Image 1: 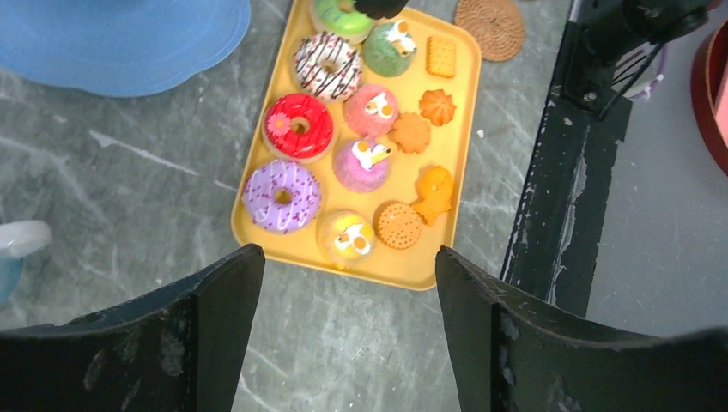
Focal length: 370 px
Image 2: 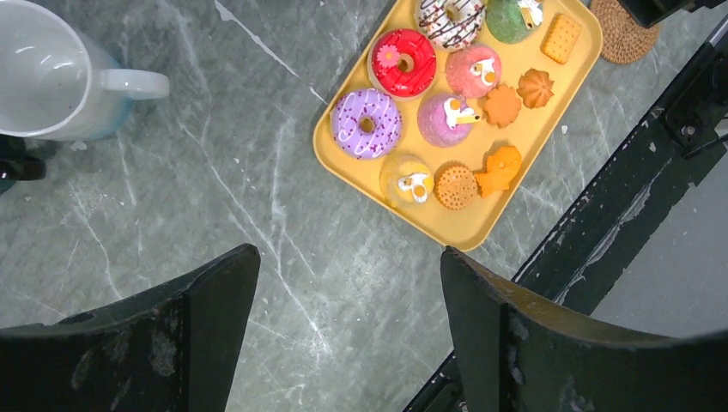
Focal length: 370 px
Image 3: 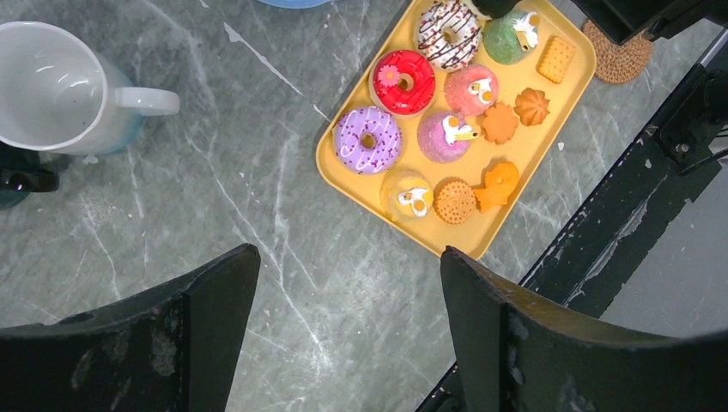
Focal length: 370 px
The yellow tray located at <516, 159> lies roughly 34.3cm from the fingertips.
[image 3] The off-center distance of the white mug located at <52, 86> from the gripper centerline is 25.6cm to the left.
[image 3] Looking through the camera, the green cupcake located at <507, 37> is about 38.6cm away.
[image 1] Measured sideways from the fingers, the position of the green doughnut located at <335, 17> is 2.5cm to the left.
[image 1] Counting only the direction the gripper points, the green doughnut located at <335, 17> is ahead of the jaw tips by 30.3cm.
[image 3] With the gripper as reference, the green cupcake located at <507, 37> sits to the right.
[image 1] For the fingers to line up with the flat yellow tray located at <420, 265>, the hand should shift 6.5cm to the right.
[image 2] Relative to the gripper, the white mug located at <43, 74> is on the left.
